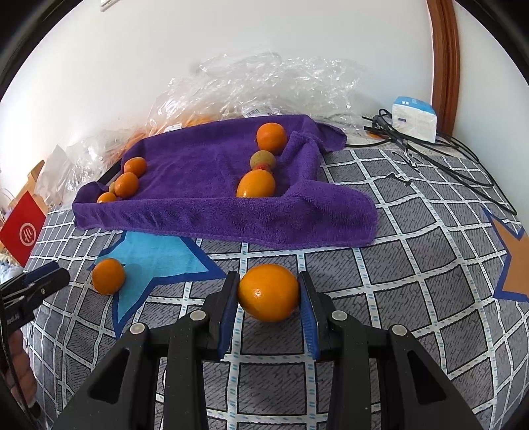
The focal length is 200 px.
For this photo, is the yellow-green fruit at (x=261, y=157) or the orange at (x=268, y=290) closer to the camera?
the orange
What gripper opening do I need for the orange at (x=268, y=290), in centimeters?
around 3.2 cm
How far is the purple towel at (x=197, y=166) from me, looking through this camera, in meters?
around 0.258 m
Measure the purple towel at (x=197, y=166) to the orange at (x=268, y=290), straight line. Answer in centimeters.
around 21.9 cm
